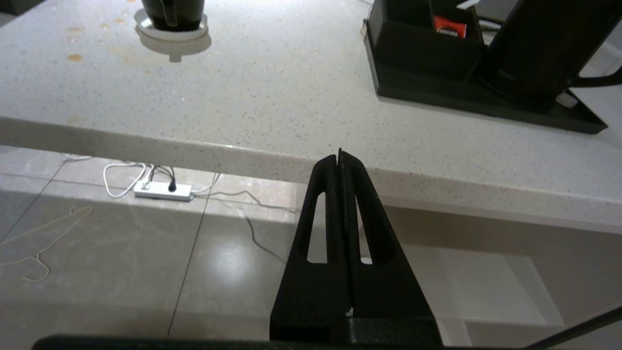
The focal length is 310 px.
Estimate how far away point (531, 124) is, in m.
0.462
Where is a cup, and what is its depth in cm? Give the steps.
Position in the image: (176, 15)
Opposite edges: (148, 15), (202, 15)
Apparent size = 202 - 148 = 54 px
True size ~ 7.1 cm
Depth = focal length * true size / apparent size = 310 * 7.1 / 54 = 40.8 cm
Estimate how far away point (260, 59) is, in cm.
43.4
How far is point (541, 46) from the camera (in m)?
0.445
